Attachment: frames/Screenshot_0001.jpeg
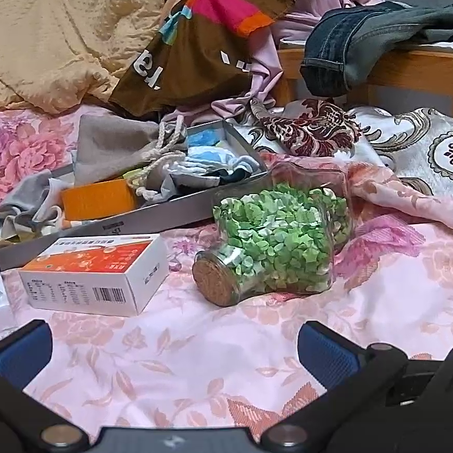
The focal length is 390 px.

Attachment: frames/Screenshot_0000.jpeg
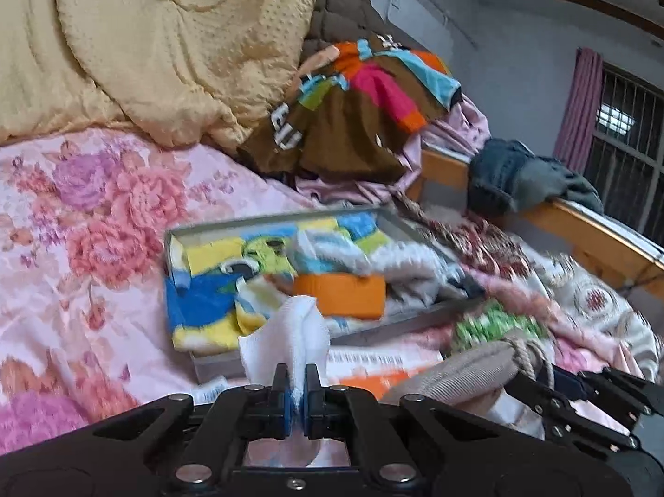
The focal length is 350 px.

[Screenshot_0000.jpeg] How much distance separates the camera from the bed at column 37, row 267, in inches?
13.9 in from the camera.
